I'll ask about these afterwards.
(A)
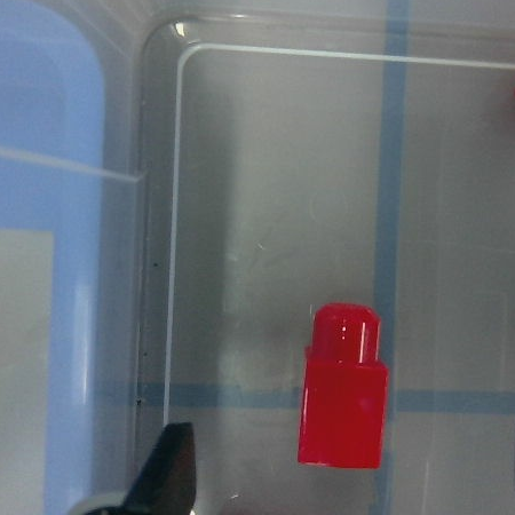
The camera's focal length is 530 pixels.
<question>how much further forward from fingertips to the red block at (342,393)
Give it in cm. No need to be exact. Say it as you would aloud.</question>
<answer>three centimetres</answer>
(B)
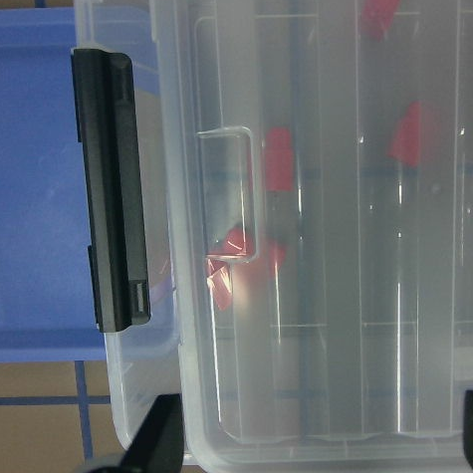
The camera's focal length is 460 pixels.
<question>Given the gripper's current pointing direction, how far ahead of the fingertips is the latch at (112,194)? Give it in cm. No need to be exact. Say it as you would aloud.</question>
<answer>fourteen centimetres</answer>
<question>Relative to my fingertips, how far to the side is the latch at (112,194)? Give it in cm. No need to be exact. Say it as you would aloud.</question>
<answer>twelve centimetres left</answer>
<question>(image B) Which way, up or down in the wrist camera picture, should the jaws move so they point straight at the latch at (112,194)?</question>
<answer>up</answer>
